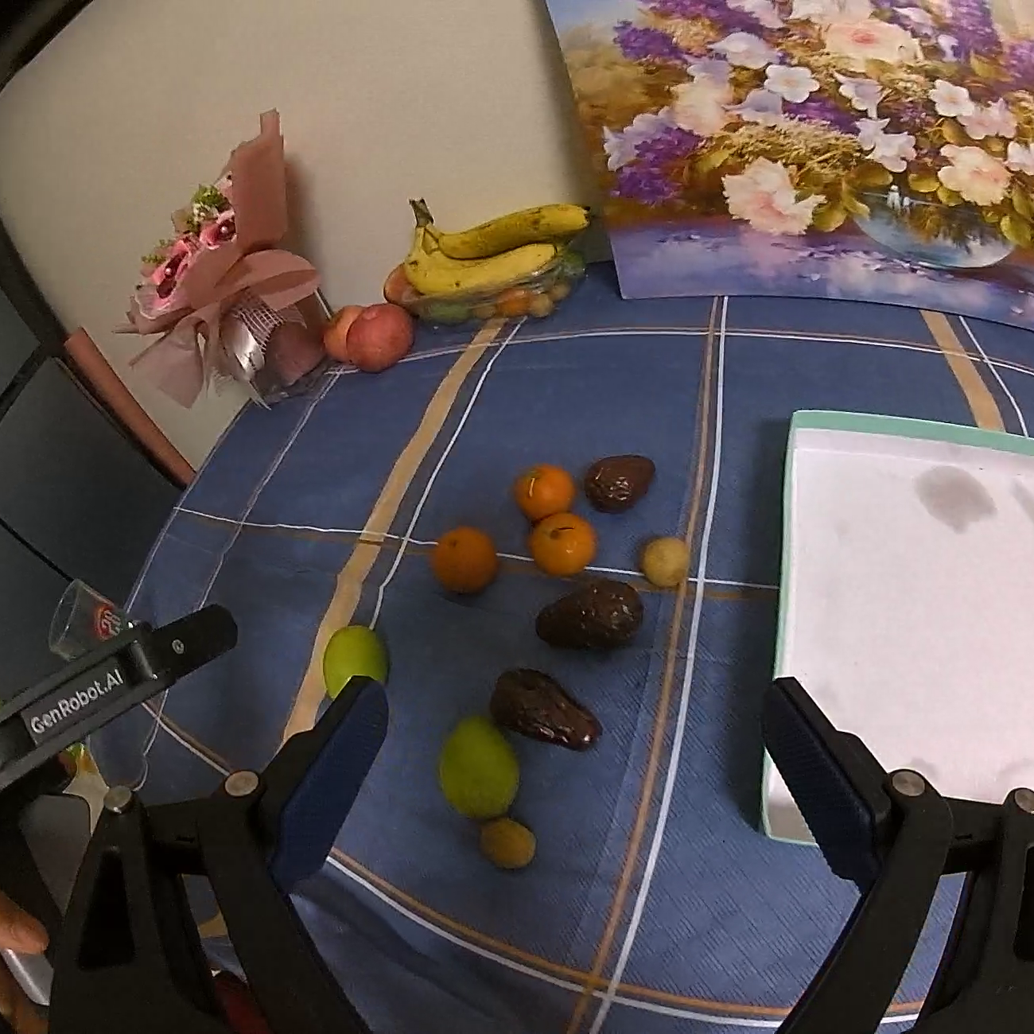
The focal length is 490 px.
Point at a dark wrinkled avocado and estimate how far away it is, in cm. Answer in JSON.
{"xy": [600, 616], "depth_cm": 23.1}
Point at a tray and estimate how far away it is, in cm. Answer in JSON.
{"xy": [980, 608], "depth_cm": 19.4}
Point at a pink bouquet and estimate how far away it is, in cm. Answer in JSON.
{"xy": [220, 292], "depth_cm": 34.5}
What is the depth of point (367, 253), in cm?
53.2
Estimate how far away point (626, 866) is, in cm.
18.8
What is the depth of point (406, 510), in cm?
35.0
